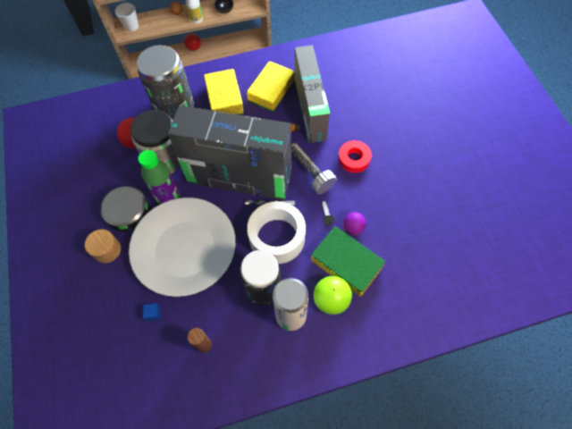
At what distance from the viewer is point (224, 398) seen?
741mm

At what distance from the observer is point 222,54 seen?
7.371ft

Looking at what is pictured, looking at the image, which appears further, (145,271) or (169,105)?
(169,105)

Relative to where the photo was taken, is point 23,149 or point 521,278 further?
point 23,149

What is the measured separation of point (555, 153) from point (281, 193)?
1.876 ft

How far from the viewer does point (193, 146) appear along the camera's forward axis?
30.91 inches

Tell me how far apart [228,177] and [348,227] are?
24.3 cm

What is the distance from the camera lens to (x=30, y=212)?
2.935 feet

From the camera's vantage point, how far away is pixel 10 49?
2.304 metres

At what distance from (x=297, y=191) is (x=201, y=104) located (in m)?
0.305

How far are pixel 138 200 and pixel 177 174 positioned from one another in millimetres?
103

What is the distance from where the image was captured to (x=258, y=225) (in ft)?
2.798

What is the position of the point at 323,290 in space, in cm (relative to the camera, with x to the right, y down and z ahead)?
(6.2, 12.6, 76.0)

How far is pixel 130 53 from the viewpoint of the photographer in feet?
7.484

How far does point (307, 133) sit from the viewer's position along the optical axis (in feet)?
3.108

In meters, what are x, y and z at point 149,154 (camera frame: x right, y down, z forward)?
(-0.233, -0.103, 0.779)

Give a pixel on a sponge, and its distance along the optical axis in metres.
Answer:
(271, 86), 0.984 metres

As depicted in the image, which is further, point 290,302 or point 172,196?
point 172,196

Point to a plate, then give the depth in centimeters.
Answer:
[181,247], 85.3 centimeters
